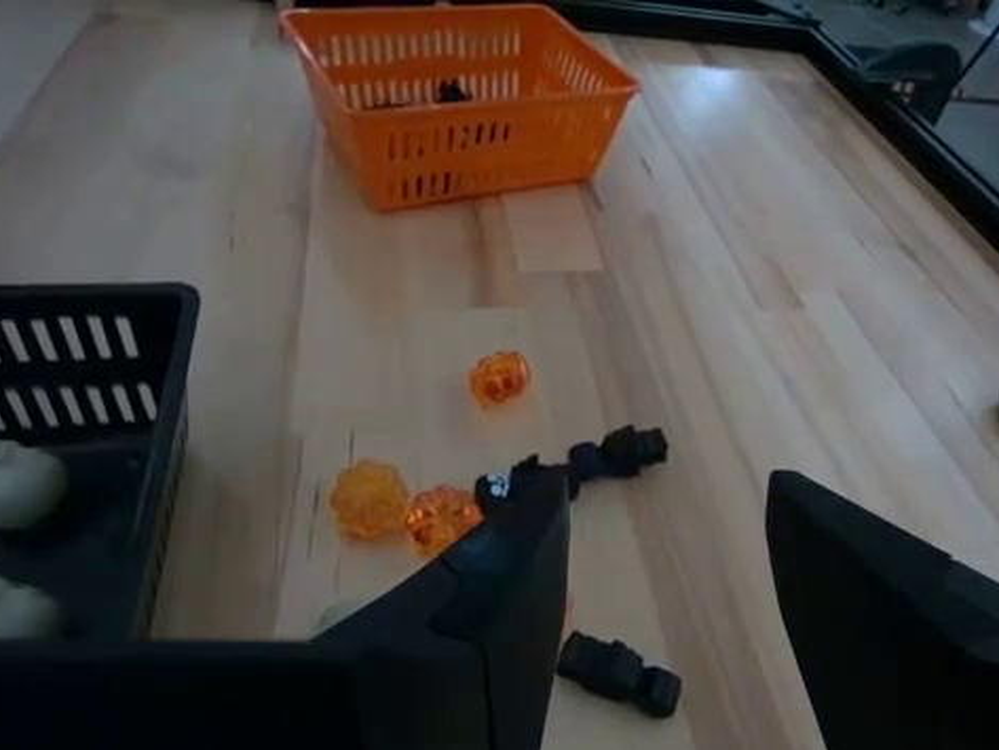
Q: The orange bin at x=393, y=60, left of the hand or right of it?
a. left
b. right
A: a
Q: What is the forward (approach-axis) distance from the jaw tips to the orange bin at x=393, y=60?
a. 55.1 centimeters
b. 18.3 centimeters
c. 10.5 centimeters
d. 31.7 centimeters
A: d
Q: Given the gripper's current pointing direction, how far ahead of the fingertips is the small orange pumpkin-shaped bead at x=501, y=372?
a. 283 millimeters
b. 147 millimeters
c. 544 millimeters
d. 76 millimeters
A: b
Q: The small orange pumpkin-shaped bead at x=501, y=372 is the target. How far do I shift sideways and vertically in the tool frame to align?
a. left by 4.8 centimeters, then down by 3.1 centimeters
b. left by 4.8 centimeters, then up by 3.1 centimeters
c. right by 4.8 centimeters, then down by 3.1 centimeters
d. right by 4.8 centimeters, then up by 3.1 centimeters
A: a
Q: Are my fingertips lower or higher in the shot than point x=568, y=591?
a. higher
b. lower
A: a
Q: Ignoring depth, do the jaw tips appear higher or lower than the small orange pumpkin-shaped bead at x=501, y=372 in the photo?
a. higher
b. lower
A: b
